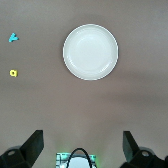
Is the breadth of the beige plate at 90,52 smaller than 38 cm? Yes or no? Yes.
